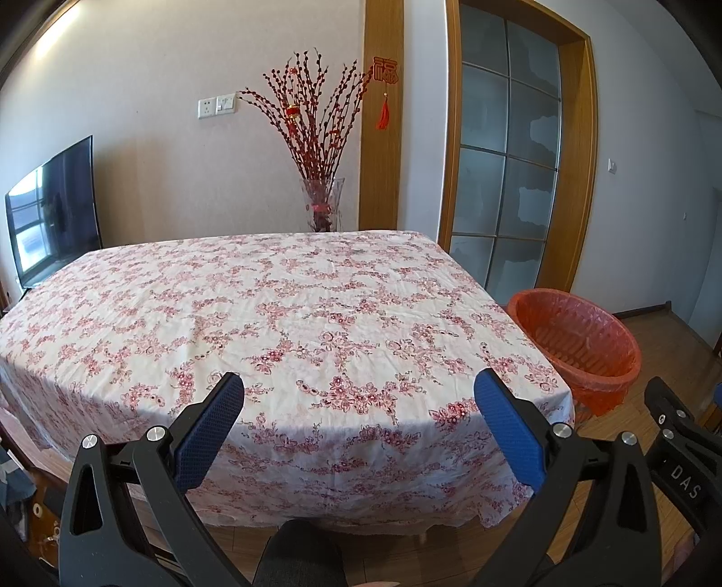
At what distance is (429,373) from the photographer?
274mm

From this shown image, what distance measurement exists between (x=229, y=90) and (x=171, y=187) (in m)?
0.49

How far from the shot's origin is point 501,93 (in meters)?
1.14

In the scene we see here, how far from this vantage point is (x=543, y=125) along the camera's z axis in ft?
4.05

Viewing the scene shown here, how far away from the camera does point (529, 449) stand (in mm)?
63

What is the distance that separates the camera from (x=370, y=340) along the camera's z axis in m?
0.32

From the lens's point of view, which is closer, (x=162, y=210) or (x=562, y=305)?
(x=562, y=305)

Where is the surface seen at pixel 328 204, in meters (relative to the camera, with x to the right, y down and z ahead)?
(-0.093, -0.259, 0.782)

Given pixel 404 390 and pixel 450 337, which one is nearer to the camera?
pixel 404 390

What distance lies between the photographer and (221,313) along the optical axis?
1.166ft

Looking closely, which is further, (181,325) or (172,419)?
(181,325)

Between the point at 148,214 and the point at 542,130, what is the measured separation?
2.25 meters

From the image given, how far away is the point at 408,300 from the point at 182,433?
0.37m

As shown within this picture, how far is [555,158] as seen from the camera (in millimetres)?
1342

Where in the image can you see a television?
(52,216)

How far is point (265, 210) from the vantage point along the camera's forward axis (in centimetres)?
107.4

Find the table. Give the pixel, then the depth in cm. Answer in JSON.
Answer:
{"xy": [289, 307], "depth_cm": 37.9}

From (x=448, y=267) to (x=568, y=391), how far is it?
1.148 feet

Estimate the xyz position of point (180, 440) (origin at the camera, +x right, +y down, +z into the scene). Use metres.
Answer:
(-0.054, 0.044, 0.062)
